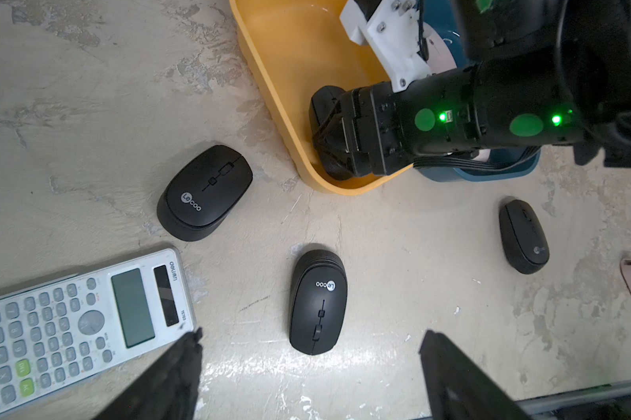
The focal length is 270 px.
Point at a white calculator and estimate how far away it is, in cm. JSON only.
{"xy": [36, 339], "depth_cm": 20.6}
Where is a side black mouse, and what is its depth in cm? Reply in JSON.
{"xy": [523, 238], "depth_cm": 36.2}
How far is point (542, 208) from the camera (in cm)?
41.6
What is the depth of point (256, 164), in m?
0.295
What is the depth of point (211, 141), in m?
0.285
